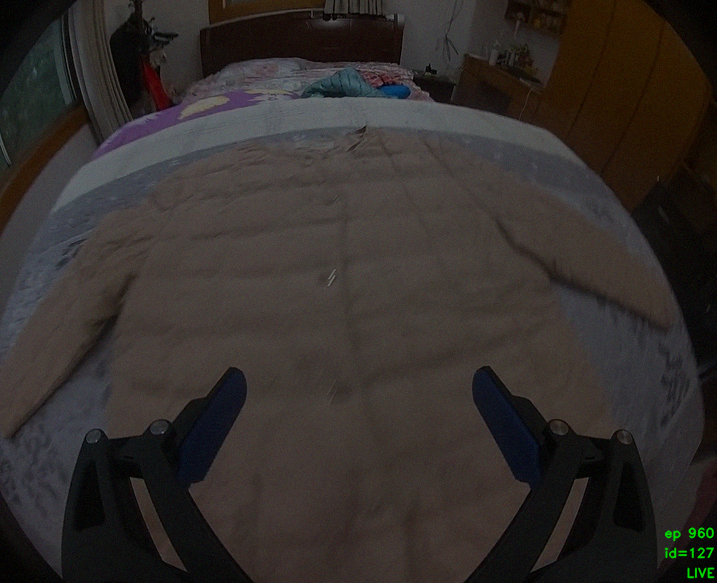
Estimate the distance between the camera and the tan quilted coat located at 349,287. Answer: I'd say 25.9 centimetres.
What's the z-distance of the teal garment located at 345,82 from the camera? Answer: Around 105.0 centimetres.
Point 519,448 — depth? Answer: About 6.6 centimetres.
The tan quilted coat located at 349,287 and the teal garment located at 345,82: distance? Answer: Approximately 130.4 centimetres.
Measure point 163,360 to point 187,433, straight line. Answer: About 18.5 centimetres apart.
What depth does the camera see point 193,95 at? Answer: Approximately 136.3 centimetres.
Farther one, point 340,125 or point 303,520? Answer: Point 340,125, I'd say.
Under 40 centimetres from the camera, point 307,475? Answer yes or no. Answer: Yes
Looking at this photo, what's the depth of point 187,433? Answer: The depth is 6.3 centimetres.
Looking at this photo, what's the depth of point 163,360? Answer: Roughly 19.7 centimetres from the viewpoint.
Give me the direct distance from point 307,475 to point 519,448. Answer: Roughly 15.9 centimetres.
